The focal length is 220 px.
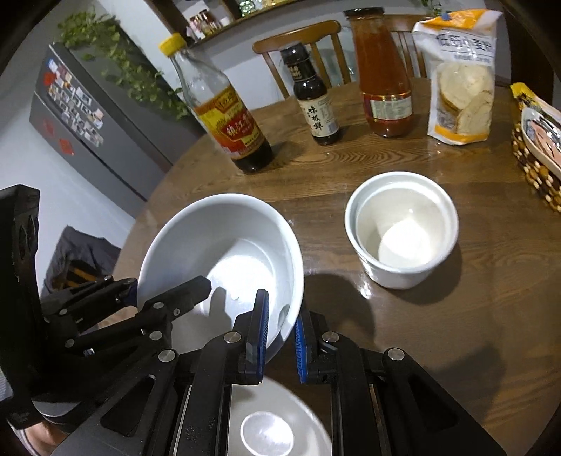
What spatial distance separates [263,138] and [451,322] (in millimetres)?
329

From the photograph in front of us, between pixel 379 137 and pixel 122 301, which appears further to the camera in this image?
pixel 379 137

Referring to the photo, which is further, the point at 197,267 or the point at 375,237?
the point at 375,237

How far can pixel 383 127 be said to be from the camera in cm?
24.0

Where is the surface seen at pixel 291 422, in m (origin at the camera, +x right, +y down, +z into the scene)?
(0.011, 0.160, 0.140)

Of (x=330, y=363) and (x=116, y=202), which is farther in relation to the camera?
(x=116, y=202)

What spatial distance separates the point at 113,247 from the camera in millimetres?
811

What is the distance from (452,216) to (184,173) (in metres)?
0.504

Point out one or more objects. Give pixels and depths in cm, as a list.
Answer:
- white plate [274, 421]: 14.6 cm
- straight-sided white cup [401, 228]: 18.2 cm

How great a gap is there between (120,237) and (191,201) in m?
1.721

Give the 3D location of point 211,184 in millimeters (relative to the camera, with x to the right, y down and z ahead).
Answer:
(-121, -101, 372)

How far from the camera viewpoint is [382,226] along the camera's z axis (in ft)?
0.613

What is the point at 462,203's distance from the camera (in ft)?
0.553

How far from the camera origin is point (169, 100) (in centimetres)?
95.3

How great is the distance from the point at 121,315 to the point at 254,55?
1.347 m

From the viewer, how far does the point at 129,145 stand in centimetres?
87.4

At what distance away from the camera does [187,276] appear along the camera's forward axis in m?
0.160

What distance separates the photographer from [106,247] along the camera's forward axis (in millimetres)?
769
